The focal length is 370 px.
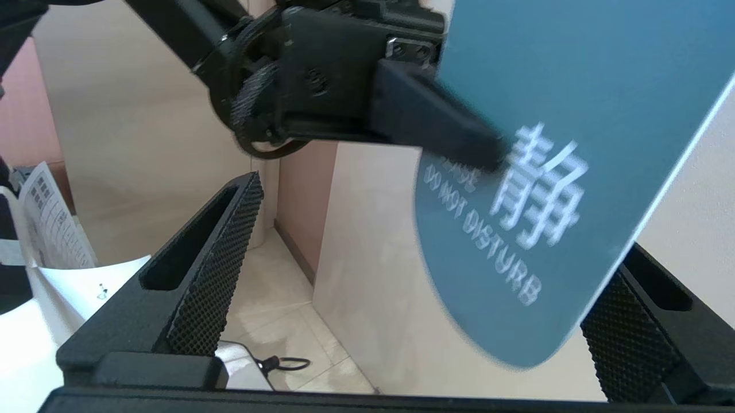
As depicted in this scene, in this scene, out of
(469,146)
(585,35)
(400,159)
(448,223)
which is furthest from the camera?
(400,159)

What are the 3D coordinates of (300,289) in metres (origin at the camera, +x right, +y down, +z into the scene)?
(-0.197, 0.234, 1.035)

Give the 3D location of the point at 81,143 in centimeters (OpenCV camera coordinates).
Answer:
(-54.7, -12.0, 69.4)

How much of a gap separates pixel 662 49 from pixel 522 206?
0.144ft

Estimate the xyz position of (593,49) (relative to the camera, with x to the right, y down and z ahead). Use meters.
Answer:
(0.046, -0.032, 0.075)

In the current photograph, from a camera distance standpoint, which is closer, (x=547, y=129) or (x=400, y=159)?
(x=547, y=129)

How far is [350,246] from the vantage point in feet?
2.270

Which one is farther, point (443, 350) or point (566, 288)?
point (443, 350)

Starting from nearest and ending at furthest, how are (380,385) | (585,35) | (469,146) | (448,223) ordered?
(585,35) → (469,146) → (448,223) → (380,385)

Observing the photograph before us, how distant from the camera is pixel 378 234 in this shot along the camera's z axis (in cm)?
59.9

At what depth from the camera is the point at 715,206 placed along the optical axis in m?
0.269

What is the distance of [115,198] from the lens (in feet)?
2.606

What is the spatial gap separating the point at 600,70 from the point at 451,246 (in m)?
0.071

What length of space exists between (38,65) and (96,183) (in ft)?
0.794

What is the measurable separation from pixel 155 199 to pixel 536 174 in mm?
936

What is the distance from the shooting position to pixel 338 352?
36.39 inches

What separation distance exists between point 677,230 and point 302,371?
2.689ft

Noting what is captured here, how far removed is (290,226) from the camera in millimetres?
1106

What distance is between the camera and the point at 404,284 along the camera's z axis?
59.3 centimetres

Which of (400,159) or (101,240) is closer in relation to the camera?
(400,159)

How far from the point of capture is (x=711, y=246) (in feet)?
0.907

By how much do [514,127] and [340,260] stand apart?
677mm

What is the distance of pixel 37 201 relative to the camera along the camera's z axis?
293 mm
